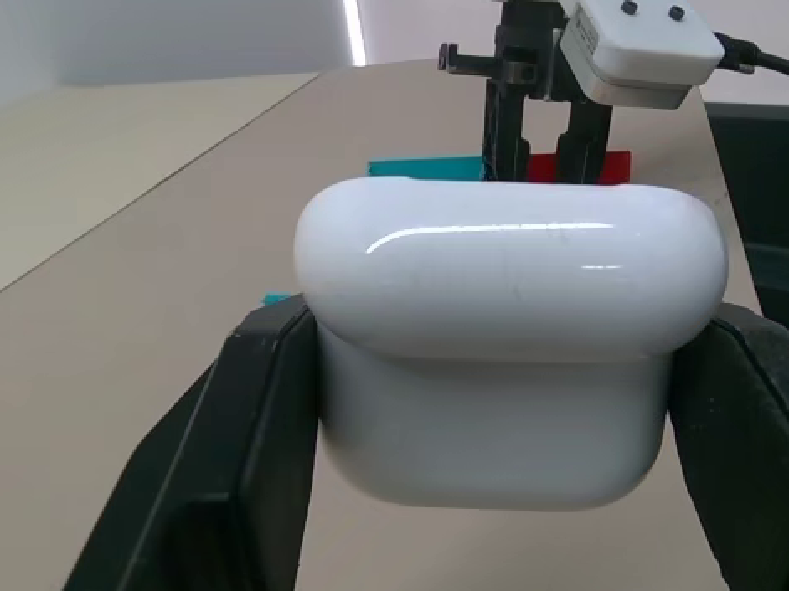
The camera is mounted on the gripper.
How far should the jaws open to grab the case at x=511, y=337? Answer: Around 4.5 cm
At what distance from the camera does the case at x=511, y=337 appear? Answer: Around 7.6 cm
